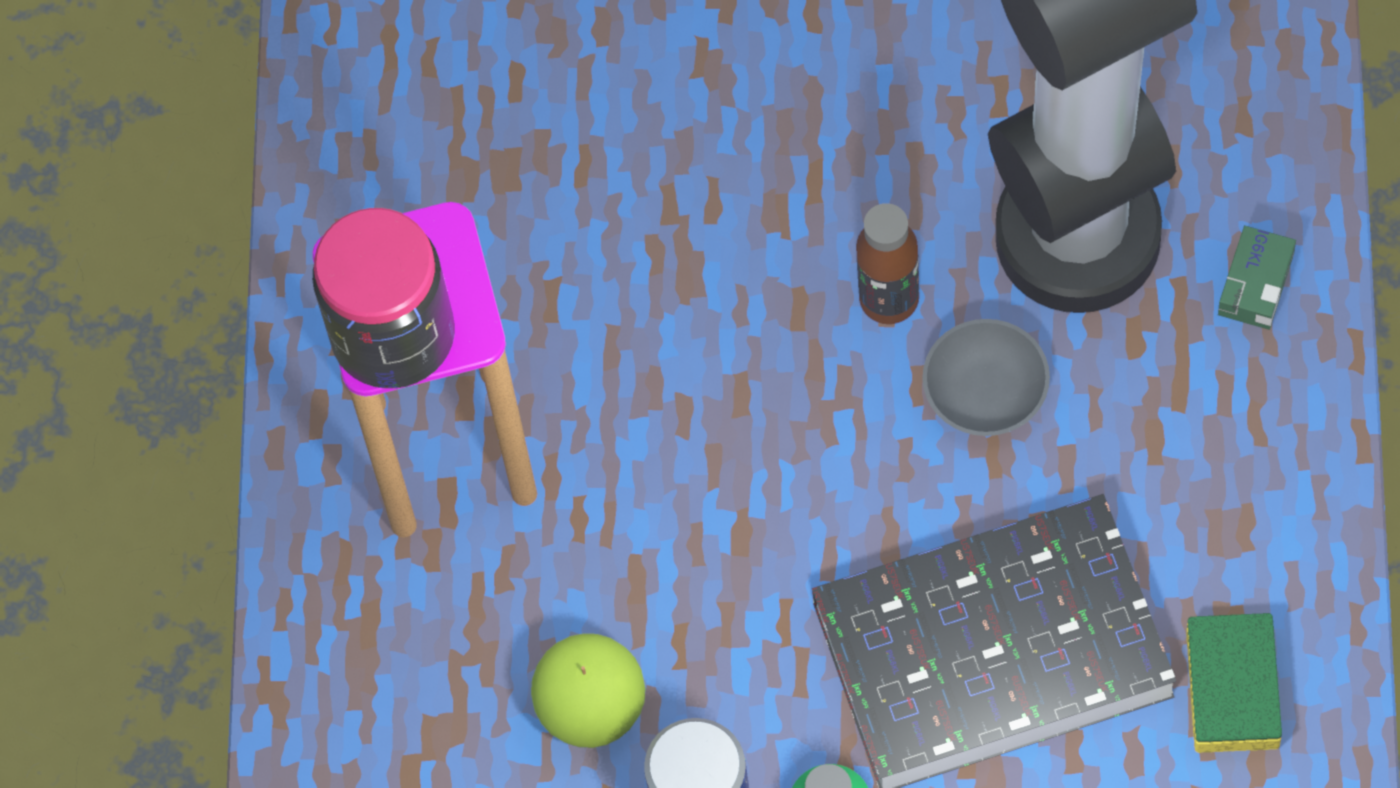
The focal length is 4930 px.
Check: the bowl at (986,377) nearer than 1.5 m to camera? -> No.
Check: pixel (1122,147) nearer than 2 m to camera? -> No.
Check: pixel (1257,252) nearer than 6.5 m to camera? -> Yes.
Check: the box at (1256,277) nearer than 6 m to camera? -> Yes.
